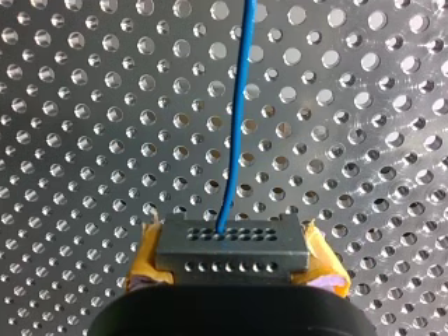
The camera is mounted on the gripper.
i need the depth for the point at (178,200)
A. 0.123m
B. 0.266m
B
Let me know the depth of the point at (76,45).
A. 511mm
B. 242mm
B
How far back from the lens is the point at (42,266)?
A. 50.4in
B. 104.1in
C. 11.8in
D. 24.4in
C
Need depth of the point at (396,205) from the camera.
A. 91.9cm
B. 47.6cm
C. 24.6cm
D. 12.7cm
C
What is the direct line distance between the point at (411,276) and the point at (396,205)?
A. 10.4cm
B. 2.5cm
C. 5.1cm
C
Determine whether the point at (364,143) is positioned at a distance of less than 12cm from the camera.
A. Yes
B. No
B
